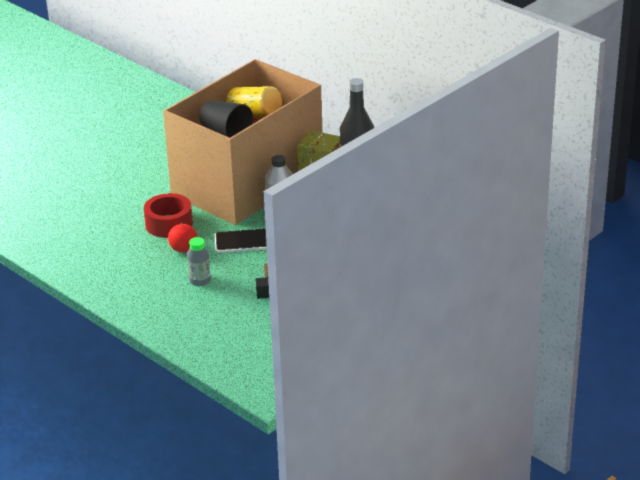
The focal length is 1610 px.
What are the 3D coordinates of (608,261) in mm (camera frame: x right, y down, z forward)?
(852, 63, 4762)

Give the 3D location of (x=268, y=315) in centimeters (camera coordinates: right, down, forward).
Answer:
(-10.5, 15.3, 327.3)

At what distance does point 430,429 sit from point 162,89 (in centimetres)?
121.9

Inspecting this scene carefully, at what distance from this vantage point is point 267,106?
11.711 ft

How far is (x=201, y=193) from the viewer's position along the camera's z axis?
3573mm

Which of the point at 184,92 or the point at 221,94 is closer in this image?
the point at 221,94

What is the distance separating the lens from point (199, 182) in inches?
140.14

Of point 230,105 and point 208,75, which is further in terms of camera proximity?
point 208,75

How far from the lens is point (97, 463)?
4.10 meters

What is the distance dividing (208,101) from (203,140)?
13.0cm

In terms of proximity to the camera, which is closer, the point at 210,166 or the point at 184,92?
the point at 210,166

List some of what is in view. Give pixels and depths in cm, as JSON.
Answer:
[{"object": "can", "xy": [257, 99], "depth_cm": 356.5}, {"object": "bottle", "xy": [198, 263], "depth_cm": 332.9}]

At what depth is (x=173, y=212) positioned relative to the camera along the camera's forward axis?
3581mm

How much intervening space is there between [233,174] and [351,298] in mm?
629

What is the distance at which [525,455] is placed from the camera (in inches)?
146.38

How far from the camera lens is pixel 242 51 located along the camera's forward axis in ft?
13.79

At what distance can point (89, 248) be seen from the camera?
11.436 ft

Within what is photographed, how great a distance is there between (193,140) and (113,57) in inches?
31.04
